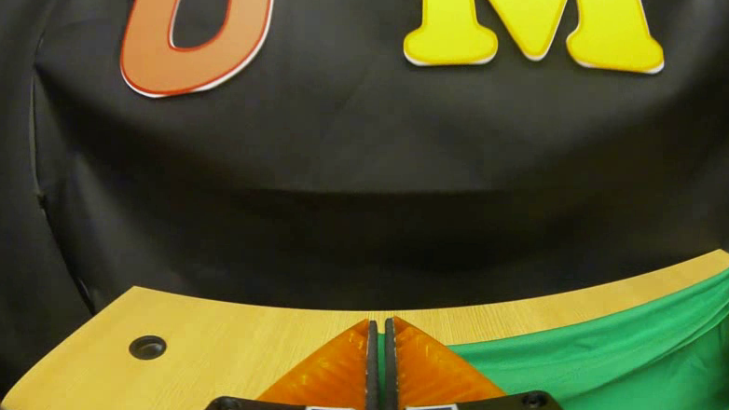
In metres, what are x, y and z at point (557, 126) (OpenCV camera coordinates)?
(0.220, -0.095, 0.273)

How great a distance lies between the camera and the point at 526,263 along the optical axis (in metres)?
0.361

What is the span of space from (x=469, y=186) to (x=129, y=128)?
48.9 centimetres

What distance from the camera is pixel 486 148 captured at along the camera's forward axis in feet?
0.982

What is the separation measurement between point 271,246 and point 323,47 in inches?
11.80

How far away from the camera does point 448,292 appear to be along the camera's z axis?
1.301 ft

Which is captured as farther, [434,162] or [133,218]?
[133,218]

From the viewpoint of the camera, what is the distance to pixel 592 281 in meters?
0.364

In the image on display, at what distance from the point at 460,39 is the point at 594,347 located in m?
0.419

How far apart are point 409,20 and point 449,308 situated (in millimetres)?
409

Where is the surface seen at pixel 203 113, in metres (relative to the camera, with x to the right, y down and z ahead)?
(-0.207, -0.125, 0.319)

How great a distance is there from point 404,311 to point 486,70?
1.155 feet

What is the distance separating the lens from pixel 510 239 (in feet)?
1.142

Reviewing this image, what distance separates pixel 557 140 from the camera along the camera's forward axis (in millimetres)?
279

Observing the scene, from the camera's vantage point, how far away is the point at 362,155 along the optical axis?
32.2 cm

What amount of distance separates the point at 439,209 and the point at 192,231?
365 millimetres

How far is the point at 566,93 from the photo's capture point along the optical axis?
25.6cm

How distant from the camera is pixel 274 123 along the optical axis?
320mm

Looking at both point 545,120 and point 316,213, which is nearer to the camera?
point 545,120

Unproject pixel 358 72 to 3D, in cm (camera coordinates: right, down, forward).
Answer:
(-0.8, -16.3, 29.0)
